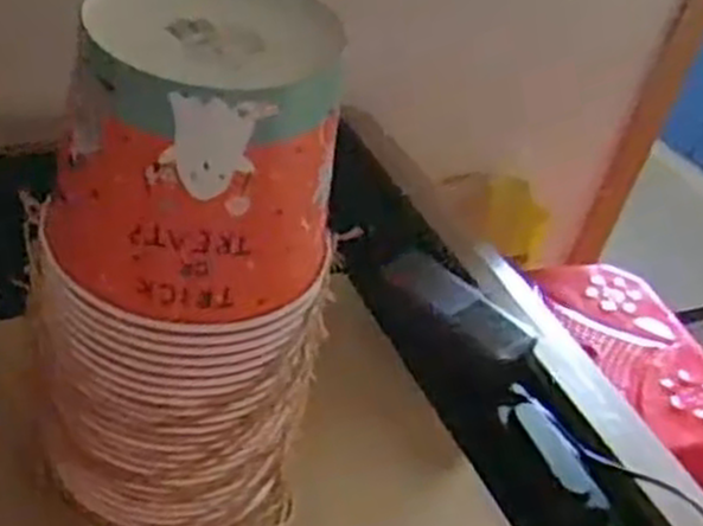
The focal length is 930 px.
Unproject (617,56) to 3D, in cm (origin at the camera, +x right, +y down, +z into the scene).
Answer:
(35.5, -28.4, 135.7)

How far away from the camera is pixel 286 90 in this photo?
434 millimetres

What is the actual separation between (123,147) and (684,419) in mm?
781

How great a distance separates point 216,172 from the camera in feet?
1.41

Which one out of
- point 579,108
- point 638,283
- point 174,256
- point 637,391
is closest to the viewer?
point 174,256

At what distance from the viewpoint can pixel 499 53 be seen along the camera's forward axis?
4.681 ft

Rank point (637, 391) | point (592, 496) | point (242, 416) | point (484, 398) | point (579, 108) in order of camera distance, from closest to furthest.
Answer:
1. point (242, 416)
2. point (592, 496)
3. point (484, 398)
4. point (637, 391)
5. point (579, 108)

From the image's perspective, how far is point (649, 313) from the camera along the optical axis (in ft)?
3.75

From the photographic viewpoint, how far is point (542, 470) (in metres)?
0.69

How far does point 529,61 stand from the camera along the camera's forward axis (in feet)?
4.60

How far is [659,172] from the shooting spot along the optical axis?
250.8 centimetres

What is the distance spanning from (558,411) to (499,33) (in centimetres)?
80.0

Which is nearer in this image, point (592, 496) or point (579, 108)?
point (592, 496)

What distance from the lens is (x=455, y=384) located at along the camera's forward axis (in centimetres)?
74.7

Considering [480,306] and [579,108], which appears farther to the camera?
[579,108]

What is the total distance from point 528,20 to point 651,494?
84.6 cm

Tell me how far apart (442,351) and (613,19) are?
745 millimetres

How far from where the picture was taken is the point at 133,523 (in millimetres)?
565

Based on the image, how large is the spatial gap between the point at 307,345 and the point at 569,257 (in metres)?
1.04

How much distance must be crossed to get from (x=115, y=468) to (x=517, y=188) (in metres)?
0.92

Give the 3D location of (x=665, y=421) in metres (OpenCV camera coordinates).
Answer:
(0.318, 0.164, 1.037)

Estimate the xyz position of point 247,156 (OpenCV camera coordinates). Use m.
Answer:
(-0.049, -0.049, 0.431)

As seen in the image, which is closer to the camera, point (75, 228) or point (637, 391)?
point (75, 228)
